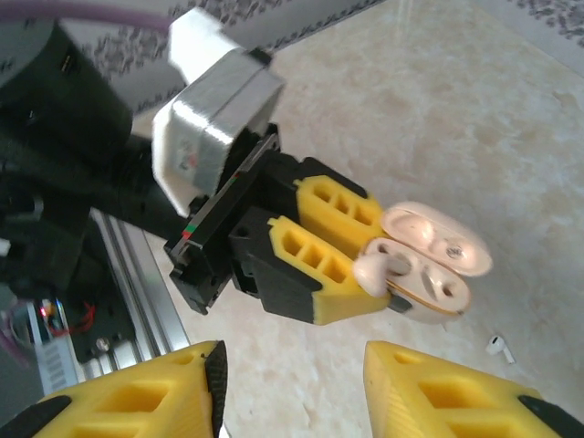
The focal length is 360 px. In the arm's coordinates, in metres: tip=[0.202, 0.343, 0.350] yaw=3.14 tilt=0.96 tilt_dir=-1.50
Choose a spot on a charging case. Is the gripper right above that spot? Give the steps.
Charging case: at (436, 250)
Going straight down, the gripper lands at: (324, 405)
Error right in the picture ≈ 0.062 m
Error up in the picture ≈ 0.056 m
Picture right, in the arm's axes = (cos(yaw), sin(yaw)) = (cos(3.14), sin(3.14)) = (-1.000, 0.002)
Picture up, in the arm's axes = (-sin(yaw), cos(yaw)) = (-0.002, -1.000)
Move = error right × picture right + error up × picture up = 0.062 × (-1.000, 0.002) + 0.056 × (-0.002, -1.000) = (-0.062, -0.056) m
New position = tip + move = (0.202, 0.343) + (-0.062, -0.056) = (0.140, 0.287) m
Length of the move = √((-0.062)² + (-0.056)²) = 0.084 m
Lined up (within 0.02 m)? 0.084 ≥ 0.02, so no
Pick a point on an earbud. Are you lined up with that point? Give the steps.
Earbud: at (497, 346)
Going straight down, the gripper lands at: (324, 405)
Error right in the picture ≈ 0.192 m
Error up in the picture ≈ 0.054 m
Picture right, in the arm's axes = (cos(yaw), sin(yaw)) = (cos(3.14), sin(3.14)) = (-1.000, 0.002)
Picture up, in the arm's axes = (-sin(yaw), cos(yaw)) = (-0.002, -1.000)
Move = error right × picture right + error up × picture up = 0.192 × (-1.000, 0.002) + 0.054 × (-0.002, -1.000) = (-0.192, -0.054) m
New position = tip + move = (0.202, 0.343) + (-0.192, -0.054) = (0.010, 0.289) m
Length of the move = √((-0.192)² + (-0.054)²) = 0.199 m
Lined up (within 0.02 m)? 0.199 ≥ 0.02, so no
